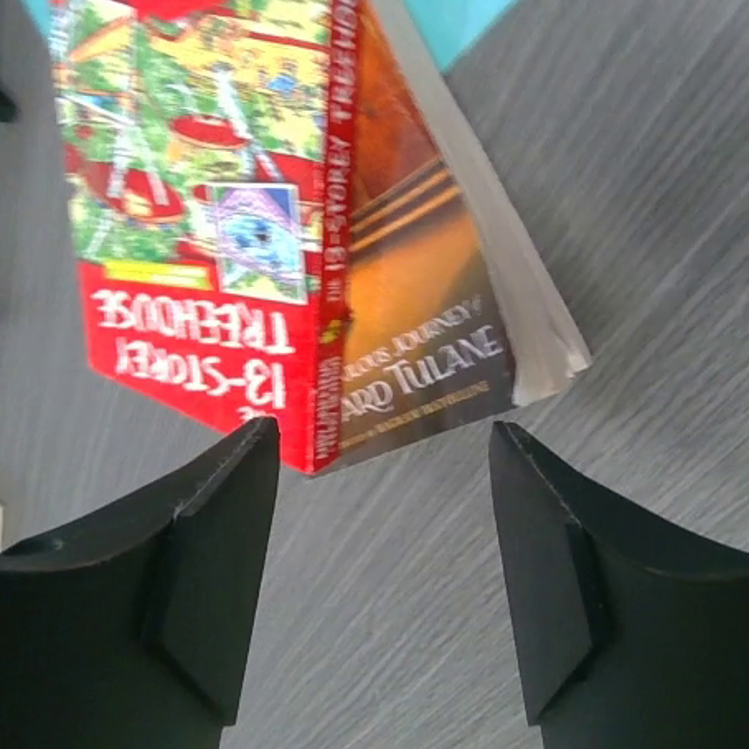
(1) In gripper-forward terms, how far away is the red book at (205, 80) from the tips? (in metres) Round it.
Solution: Approx. 0.11 metres
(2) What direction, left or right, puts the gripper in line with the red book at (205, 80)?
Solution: Left
